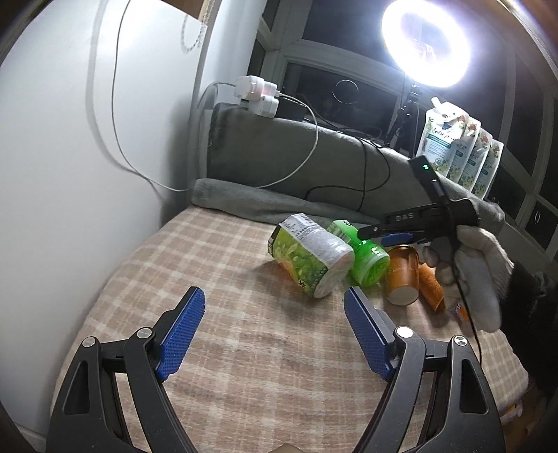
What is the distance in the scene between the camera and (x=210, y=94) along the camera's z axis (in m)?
0.403

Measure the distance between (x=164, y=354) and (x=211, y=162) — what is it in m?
0.421

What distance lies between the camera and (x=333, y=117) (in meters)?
1.028

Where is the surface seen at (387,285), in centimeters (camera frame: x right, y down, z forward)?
(17.6, 8.4, 29.7)

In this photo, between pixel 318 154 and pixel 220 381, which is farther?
pixel 318 154

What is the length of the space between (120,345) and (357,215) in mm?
437

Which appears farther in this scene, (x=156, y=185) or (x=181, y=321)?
(x=156, y=185)

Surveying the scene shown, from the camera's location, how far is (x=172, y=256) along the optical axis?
28.6 cm

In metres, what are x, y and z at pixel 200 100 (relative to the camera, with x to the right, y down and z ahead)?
(-0.158, -0.280, 0.375)

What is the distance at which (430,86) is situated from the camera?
32.7cm

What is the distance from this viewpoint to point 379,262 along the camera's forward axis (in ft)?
0.954

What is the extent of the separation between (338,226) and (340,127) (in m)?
0.931

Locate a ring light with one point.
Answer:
[425, 42]

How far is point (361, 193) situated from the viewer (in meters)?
0.408

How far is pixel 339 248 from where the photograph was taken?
247 mm

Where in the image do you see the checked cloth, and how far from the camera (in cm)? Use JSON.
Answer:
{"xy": [244, 307], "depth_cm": 24.1}

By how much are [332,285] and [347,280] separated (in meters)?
0.065

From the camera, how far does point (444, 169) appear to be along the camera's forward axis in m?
0.435

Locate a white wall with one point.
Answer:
(69, 174)

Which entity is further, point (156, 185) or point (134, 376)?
point (156, 185)
